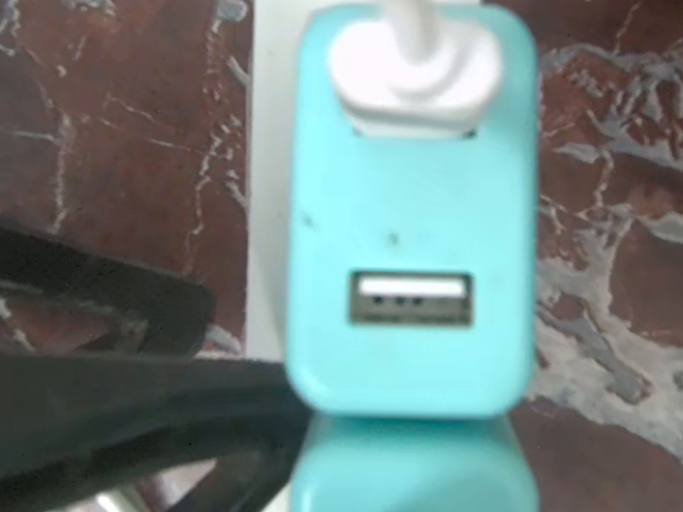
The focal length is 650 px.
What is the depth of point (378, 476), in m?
0.066
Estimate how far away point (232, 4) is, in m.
0.141
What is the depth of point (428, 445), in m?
0.067
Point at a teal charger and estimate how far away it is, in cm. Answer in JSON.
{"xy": [412, 236], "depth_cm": 6.8}
